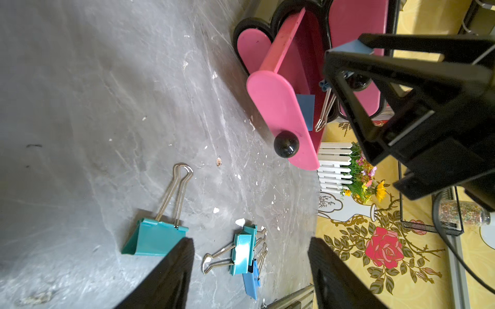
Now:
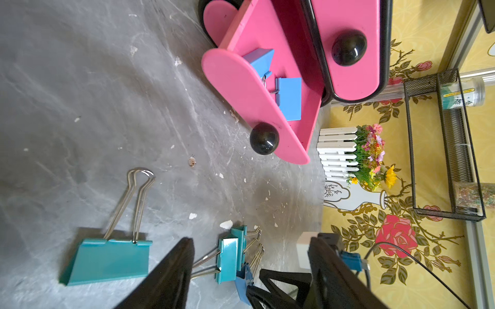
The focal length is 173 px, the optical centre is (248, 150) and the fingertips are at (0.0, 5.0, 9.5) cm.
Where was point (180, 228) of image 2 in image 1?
[206, 220]
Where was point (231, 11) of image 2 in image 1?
[263, 39]
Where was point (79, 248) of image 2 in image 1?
[140, 225]
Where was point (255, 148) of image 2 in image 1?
[279, 152]
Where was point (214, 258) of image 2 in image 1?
[229, 251]
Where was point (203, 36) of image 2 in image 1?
[234, 55]
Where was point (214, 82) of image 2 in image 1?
[253, 96]
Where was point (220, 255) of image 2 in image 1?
[235, 249]
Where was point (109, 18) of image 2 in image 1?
[171, 38]
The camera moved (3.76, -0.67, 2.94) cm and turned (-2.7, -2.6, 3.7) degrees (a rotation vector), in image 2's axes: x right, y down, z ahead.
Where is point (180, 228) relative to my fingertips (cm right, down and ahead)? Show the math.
In image 1: (206, 220)
Lens distortion: small
With the camera's turn undone = (206, 220) rotated by (2.7, 2.6, -3.7) degrees = (219, 212)
Parallax in x = 219 - 180 = 39 px
Pixels from centre = 219 - 248 = -29 px
Depth = (focal length * move right - pixels from centre * move ahead) / parallax = (173 * 3.76 - (-29) * 2.94) / 39 = (650.48 - (-85.26)) / 39 = 735.74 / 39 = 18.9 cm
Right of the camera: about -7.4 cm
Down from the camera: about 8.0 cm
From the fingertips = (right, down, depth) - fingertips = (-7.4, 8.0, 18.9) - (0.0, 5.0, 9.5) = (-7.4, 3.0, 9.4) cm
Between the fingers? no
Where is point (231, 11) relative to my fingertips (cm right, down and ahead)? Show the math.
In image 1: (263, 39)
Lens distortion: small
With the camera's turn undone = (263, 39) rotated by (2.7, 2.6, -3.7) degrees = (264, 26)
Parallax in x = 264 - 231 = 33 px
Pixels from centre = 264 - 248 = 16 px
Depth = (focal length * move right - pixels from centre * move ahead) / parallax = (173 * 3.76 - 16 * 2.94) / 33 = (650.48 - 47.04) / 33 = 603.44 / 33 = 18.3 cm
Right of the camera: about -1.8 cm
Down from the camera: about -13.8 cm
From the fingertips = (right, down, depth) - fingertips = (-1.8, -13.8, 18.3) - (0.0, 5.0, 9.5) = (-1.8, -18.8, 8.8) cm
Between the fingers? no
